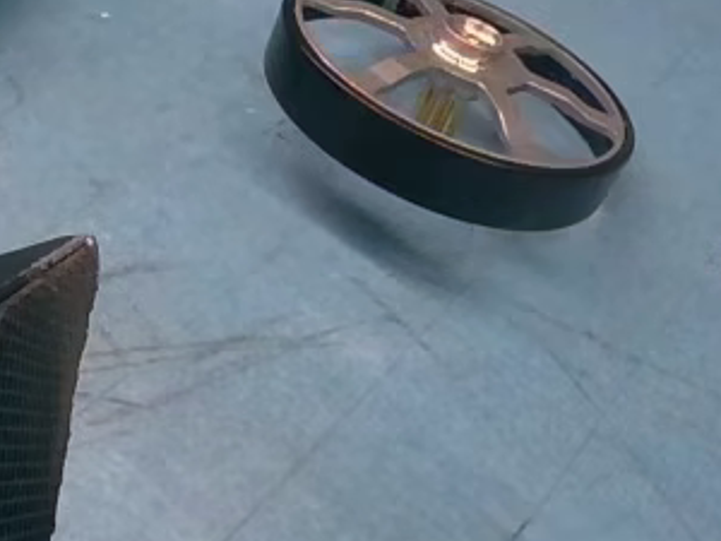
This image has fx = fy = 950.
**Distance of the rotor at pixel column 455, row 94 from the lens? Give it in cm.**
20.7 centimetres

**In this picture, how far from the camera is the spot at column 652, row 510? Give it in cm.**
18.5 centimetres

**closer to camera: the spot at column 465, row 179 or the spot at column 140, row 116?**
the spot at column 465, row 179

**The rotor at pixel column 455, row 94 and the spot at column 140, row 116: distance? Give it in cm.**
7.8 centimetres

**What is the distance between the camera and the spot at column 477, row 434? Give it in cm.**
18.8 centimetres

